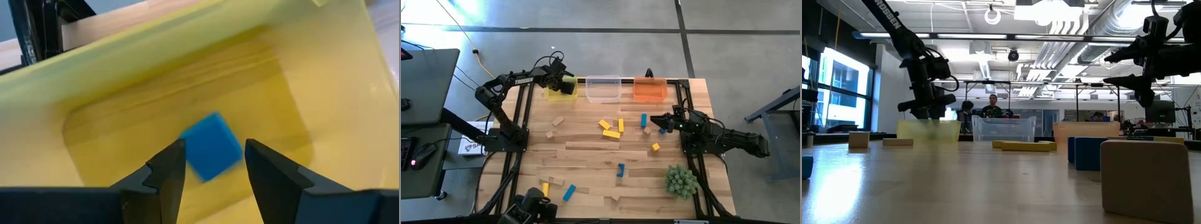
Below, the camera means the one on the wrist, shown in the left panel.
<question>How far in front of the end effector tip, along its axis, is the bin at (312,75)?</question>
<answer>About 5.9 centimetres along the axis.</answer>
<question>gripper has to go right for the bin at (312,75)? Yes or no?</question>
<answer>Yes</answer>
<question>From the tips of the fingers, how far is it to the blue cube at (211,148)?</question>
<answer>Around 0.5 centimetres to the blue cube at (211,148).</answer>
